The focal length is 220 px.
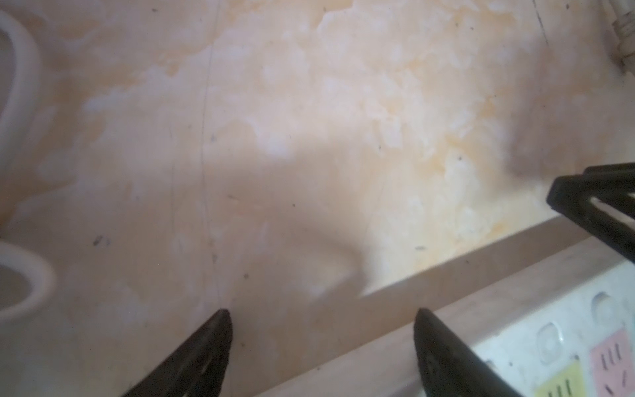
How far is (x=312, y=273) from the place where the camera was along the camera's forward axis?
4.27 inches

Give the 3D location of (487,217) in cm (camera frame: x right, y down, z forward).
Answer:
(10.4, 1.3, 14.0)

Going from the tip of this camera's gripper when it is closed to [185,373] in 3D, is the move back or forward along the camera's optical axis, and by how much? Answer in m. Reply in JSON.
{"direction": "back", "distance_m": 0.029}

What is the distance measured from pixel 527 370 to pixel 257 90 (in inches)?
7.40

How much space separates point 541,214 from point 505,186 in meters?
0.037

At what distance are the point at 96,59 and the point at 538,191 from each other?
25.2 centimetres

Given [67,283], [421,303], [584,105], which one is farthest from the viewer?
[584,105]

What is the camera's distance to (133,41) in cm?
9.3

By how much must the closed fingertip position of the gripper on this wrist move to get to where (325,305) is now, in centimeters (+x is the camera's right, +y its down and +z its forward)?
(0.2, 0.0, 1.4)

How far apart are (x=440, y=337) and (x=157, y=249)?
112 mm

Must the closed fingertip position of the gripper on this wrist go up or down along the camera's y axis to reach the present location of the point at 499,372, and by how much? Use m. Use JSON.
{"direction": "down", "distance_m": 0.030}

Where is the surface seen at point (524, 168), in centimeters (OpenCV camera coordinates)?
(13.7, -1.7, 15.1)

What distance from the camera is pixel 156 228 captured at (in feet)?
0.301

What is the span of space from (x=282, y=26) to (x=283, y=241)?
98mm

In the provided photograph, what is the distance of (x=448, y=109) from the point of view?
13.6cm

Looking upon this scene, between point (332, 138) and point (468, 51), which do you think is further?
point (468, 51)

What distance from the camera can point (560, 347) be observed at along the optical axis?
12.1 cm

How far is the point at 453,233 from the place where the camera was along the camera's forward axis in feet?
0.433

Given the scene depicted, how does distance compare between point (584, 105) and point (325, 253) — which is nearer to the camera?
point (325, 253)

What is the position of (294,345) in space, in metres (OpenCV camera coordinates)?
(-0.013, 0.065, 0.104)

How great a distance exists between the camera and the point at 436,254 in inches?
5.04

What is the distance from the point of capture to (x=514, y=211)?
0.480ft

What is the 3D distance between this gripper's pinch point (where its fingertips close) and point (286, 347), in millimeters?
24

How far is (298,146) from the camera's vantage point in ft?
0.359

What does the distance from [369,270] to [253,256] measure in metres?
0.059

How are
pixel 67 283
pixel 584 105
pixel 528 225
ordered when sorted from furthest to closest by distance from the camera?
1. pixel 584 105
2. pixel 528 225
3. pixel 67 283

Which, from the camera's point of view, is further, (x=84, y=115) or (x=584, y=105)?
(x=584, y=105)
